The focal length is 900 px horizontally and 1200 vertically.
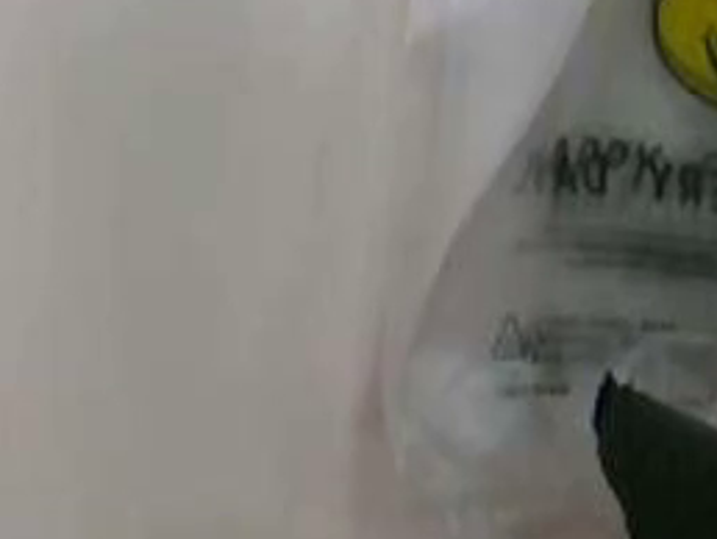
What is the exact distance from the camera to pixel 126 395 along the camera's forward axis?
472 mm

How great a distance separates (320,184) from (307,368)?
7.5 centimetres

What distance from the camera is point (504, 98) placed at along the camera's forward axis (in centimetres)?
42.4

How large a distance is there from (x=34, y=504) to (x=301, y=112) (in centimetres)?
21.9

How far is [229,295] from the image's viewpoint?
46.8 centimetres

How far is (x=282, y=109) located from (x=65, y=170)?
0.356 ft

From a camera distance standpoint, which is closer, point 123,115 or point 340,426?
point 123,115

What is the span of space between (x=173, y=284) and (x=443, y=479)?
0.152 meters

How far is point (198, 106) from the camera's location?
439 millimetres

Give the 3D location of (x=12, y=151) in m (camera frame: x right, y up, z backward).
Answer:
(-0.168, 0.045, -0.428)

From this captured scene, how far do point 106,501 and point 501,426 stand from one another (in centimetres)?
21.4

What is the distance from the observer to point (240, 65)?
1.435 feet

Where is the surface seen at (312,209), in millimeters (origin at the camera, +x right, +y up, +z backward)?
(-24, 22, -463)

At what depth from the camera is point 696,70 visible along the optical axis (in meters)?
0.444

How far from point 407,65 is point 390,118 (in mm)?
46

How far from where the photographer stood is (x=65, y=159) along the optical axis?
0.434 m

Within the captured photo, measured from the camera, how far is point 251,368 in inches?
18.93

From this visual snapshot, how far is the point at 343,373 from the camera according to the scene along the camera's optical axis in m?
0.489

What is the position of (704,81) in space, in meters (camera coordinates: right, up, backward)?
(0.148, 0.059, -0.445)
